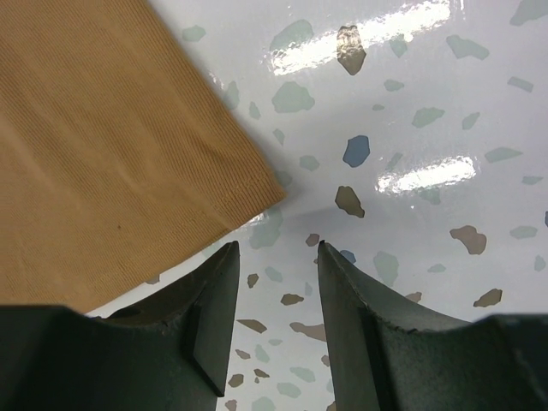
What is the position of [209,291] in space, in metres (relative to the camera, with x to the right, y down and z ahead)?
(-0.019, 0.022, 0.090)

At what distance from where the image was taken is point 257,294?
0.651 feet

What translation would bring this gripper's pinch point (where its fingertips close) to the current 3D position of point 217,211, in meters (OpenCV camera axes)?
(-0.033, -0.017, 0.033)

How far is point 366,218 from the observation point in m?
0.173

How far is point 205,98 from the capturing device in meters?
0.166

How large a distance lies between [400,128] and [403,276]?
7.8 centimetres

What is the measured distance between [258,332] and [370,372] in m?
0.153

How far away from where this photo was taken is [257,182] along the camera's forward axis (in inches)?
6.77

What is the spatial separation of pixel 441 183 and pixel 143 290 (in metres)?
0.184

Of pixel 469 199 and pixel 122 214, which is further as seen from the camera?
pixel 122 214

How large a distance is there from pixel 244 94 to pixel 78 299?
17.3 centimetres

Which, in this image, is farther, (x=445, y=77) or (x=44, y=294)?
(x=44, y=294)

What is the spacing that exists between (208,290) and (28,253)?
0.630 feet

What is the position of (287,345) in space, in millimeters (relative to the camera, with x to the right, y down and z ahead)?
(4, 83, 206)

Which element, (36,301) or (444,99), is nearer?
(444,99)

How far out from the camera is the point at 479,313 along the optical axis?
0.179 meters

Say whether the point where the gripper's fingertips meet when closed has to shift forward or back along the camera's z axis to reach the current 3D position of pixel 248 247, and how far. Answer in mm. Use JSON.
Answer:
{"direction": "forward", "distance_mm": 40}

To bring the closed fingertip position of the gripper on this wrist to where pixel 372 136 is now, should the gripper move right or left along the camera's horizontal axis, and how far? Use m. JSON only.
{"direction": "right", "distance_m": 0.045}

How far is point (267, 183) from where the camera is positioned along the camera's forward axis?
0.171 metres

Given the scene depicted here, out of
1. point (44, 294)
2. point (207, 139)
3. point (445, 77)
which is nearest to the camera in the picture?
point (445, 77)

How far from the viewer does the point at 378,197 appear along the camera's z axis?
0.169m

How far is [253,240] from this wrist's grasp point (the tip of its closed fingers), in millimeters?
41

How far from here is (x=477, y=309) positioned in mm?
178

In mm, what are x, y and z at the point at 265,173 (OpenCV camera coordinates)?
(-8, -19, 170)

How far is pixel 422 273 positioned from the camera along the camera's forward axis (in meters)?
0.177

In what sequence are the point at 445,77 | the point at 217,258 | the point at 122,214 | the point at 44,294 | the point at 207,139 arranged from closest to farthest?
the point at 217,258 → the point at 445,77 → the point at 207,139 → the point at 122,214 → the point at 44,294

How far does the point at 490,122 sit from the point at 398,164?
43 millimetres
